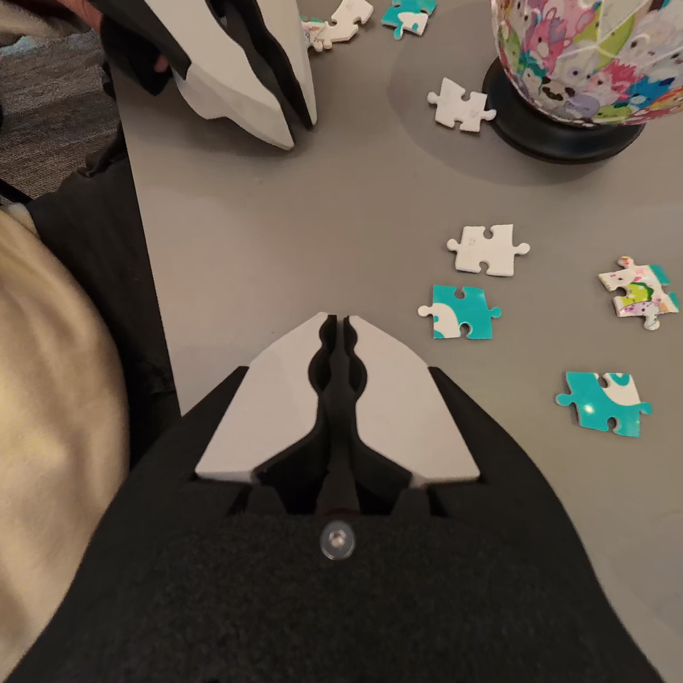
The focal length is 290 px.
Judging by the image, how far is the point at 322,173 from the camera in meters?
0.166

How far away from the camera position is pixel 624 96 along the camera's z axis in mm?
110

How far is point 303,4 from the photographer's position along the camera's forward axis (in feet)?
0.626

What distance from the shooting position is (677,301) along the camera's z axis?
0.140 m

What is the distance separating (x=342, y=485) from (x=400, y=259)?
117 millimetres

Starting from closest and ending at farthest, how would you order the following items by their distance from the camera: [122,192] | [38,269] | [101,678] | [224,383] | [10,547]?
[101,678], [224,383], [10,547], [38,269], [122,192]

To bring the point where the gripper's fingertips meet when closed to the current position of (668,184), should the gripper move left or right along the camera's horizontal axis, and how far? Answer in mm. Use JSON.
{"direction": "right", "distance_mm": 175}

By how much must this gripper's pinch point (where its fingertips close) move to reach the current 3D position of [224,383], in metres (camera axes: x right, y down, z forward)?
(-0.035, 0.023, -0.056)

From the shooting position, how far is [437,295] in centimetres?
14.5

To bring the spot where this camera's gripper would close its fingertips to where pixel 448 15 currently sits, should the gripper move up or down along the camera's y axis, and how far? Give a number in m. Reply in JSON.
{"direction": "up", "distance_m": 0.199}

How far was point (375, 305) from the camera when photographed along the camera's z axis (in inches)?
5.86

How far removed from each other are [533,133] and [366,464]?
0.635 feet

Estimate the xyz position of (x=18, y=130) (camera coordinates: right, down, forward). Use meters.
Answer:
(-1.179, -0.772, 1.046)

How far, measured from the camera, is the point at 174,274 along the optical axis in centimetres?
15.8

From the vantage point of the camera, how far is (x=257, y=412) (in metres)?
0.078

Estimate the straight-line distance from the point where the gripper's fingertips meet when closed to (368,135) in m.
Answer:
0.116

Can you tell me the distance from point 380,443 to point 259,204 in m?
0.151

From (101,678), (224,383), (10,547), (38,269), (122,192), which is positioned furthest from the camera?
(122,192)

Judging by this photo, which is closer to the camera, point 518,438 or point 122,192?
point 518,438

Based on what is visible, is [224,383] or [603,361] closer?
[224,383]

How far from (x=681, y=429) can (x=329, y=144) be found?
228 mm

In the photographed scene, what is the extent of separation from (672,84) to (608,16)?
3.5cm

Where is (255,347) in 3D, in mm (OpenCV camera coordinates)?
(-44, 3, 148)

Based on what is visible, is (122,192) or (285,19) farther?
(122,192)

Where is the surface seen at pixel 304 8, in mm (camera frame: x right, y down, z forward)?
(-24, -221, 190)

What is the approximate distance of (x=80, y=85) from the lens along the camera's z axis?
1071 mm

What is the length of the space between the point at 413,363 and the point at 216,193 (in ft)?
0.498
